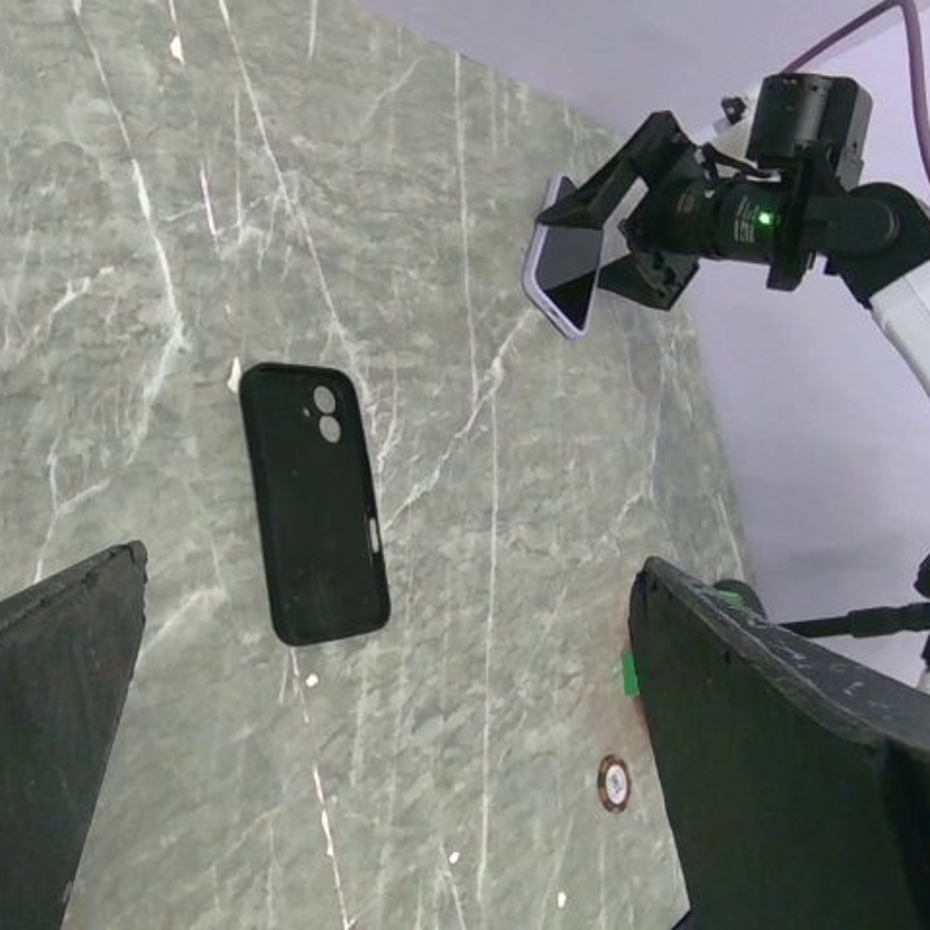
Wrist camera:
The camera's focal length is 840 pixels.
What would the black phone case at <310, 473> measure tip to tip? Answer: ~153 mm
